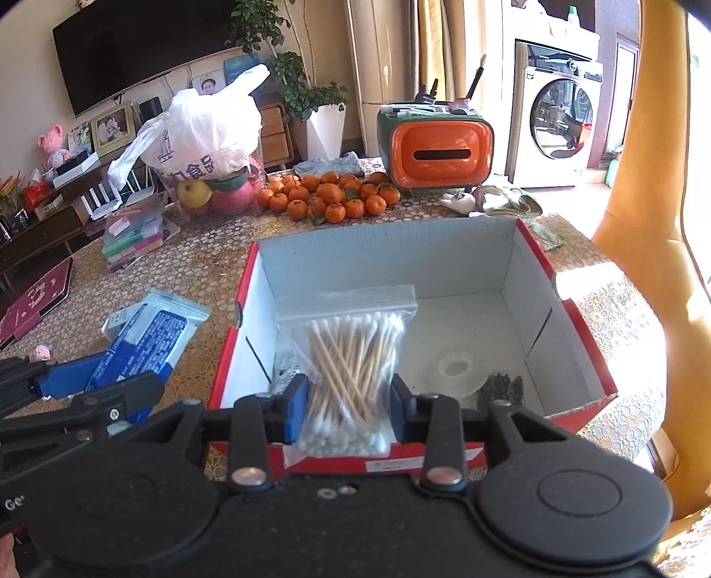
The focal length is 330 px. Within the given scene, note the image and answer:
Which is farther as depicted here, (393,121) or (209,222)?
(209,222)

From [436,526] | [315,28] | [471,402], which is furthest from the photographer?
[315,28]

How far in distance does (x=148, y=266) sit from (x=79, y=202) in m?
1.68

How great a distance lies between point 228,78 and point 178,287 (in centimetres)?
168.8

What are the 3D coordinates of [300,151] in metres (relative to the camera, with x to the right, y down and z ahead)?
(-0.264, -0.835, 1.673)

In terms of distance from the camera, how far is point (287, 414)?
0.10 meters

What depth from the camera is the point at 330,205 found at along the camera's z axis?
51.6cm

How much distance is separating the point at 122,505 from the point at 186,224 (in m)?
0.66

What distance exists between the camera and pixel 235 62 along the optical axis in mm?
1438

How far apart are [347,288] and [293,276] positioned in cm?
6.1

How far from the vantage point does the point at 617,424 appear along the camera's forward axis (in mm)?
241

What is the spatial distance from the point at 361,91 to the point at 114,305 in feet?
5.03

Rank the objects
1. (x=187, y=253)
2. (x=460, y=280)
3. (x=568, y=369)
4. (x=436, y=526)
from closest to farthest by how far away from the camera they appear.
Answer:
(x=436, y=526)
(x=568, y=369)
(x=460, y=280)
(x=187, y=253)

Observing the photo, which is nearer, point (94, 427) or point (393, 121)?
point (94, 427)

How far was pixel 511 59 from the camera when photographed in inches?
42.44

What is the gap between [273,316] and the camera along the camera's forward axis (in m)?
0.36

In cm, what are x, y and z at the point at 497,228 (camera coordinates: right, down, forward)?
(15.5, -7.8, 31.4)

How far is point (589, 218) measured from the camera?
1394 millimetres

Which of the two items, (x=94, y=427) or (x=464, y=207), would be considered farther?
(x=464, y=207)

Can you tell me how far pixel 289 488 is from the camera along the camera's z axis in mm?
53

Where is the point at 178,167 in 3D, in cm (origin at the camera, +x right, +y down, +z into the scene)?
(-28.5, -22.9, 47.0)

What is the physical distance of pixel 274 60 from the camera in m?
1.33

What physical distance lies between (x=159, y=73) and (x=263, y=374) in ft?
6.43
